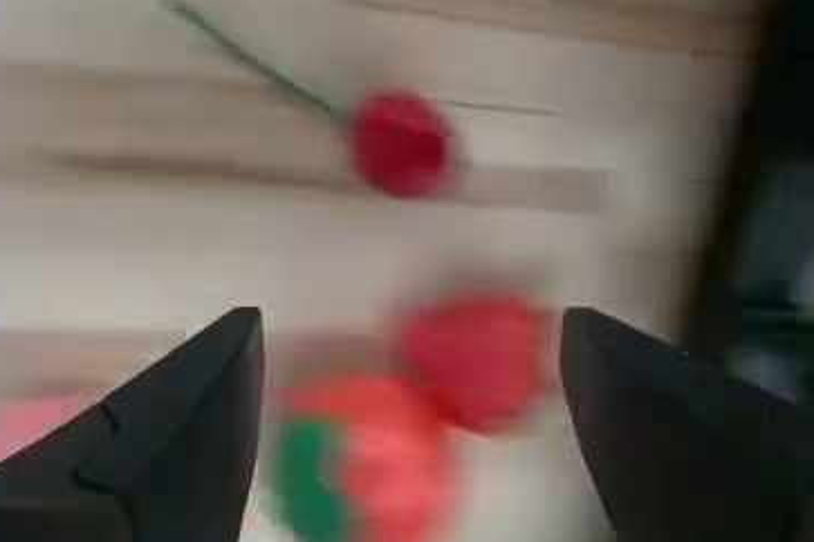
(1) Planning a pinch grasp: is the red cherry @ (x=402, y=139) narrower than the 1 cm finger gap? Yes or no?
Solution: no
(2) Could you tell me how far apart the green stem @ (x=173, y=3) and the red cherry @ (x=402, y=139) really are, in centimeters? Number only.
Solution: 5.3
